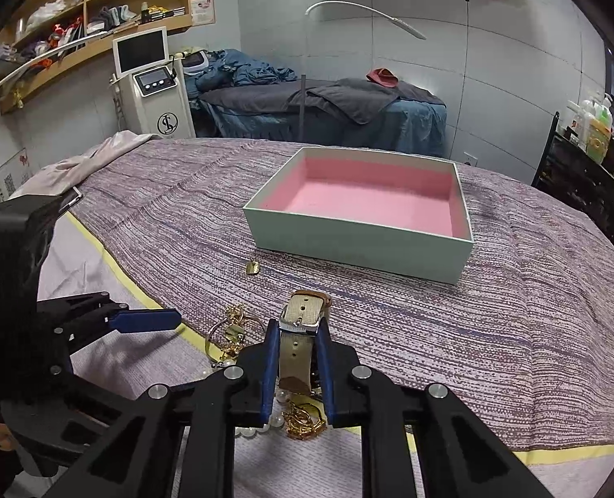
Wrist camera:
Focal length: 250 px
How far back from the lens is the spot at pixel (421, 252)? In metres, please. About 0.178m from the camera.
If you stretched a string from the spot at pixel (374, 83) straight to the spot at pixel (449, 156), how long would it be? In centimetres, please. Close to 68.1cm.
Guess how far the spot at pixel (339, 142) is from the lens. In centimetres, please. Close to 82.4cm.
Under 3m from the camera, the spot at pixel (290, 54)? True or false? True
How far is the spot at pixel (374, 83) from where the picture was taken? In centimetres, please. It's 72.2cm away.
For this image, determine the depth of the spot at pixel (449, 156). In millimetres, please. Roughly 1138mm.
